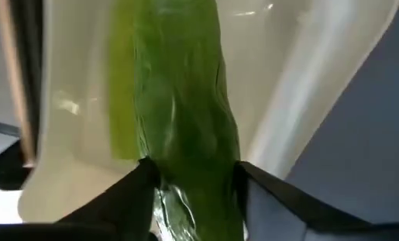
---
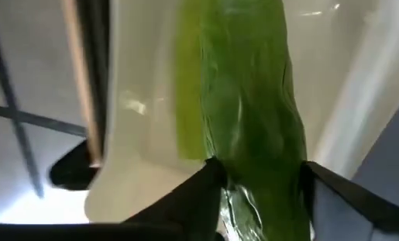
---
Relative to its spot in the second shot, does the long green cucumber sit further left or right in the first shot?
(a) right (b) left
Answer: (b)
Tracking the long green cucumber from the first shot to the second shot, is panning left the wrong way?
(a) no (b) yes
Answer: (b)
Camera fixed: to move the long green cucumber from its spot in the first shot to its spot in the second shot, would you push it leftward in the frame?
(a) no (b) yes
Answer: (a)
